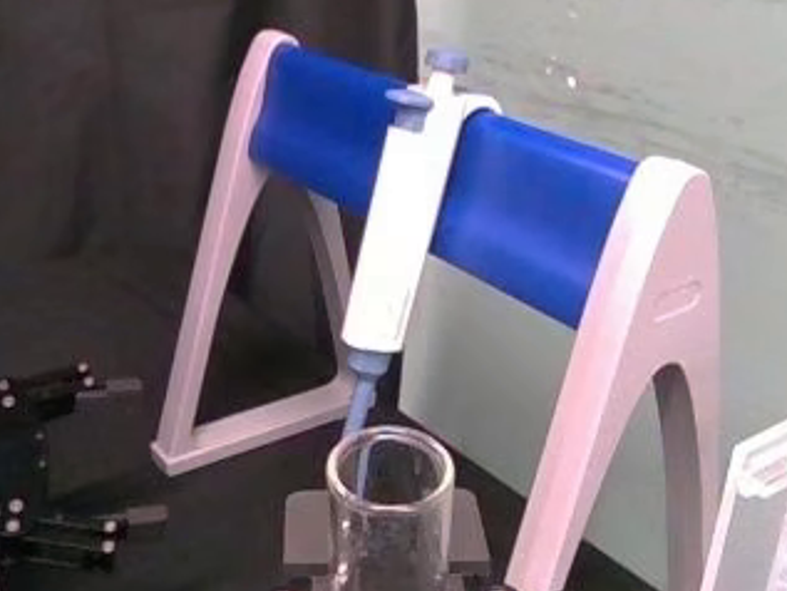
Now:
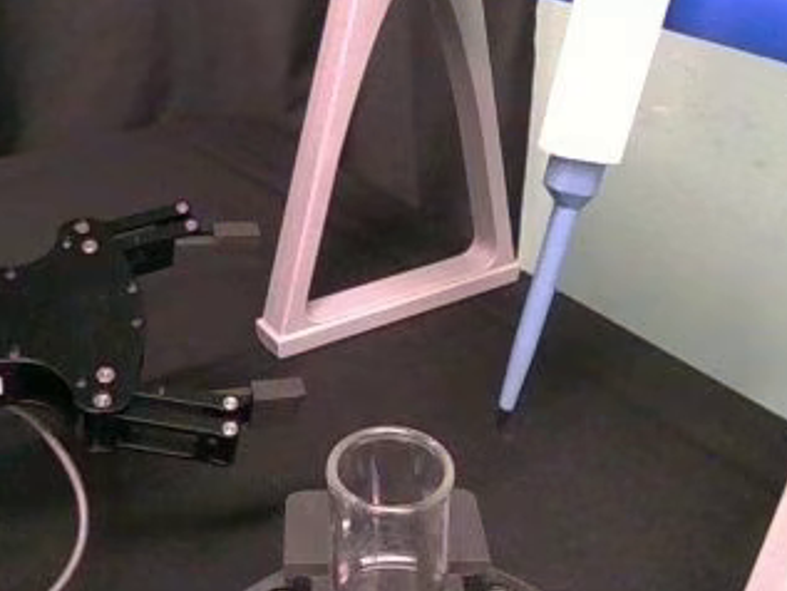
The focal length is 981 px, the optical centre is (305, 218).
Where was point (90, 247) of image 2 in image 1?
[9, 401]
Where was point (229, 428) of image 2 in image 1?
[108, 546]
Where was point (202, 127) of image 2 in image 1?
[120, 258]
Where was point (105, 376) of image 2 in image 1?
[16, 506]
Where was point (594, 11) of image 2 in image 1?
[375, 244]
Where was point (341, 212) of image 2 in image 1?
[234, 343]
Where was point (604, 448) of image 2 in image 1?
hidden
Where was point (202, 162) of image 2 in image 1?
[118, 292]
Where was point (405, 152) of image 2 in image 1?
[304, 275]
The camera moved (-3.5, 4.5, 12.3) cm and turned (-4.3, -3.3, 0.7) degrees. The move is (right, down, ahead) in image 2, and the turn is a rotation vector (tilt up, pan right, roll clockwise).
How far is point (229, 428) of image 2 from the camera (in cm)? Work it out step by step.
Same point in image 1: (108, 546)
Lens distortion: small
Without the rotation = (108, 546) rotated by (4.3, 3.3, -0.7) degrees = (173, 465)
Disparity in x = 173 - 229 = -56 px
Pixels from centre = 173 - 305 = -132 px
Depth = (focal length · move right - pixels from centre · move ahead) / disparity = (981 · (-3.5) - (-132) · 12.3) / (-56) = (-3433.5 - (-1623.6)) / (-56) = -1809.9 / (-56) = 32.3 cm
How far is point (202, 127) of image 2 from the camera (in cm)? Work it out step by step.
Same point in image 1: (120, 258)
Lens distortion: small
Without the rotation = (120, 258) rotated by (4.3, 3.3, -0.7) degrees = (178, 186)
Disparity in y = 186 - 127 = 59 px
Pixels from centre = 186 - 218 = -32 px
Depth = (focal length · move down - pixels from centre · move ahead) / disparity = (981 · 4.5 - (-32) · 12.3) / 59 = (4414.5 - (-393.6)) / 59 = 4808.1 / 59 = 81.5 cm
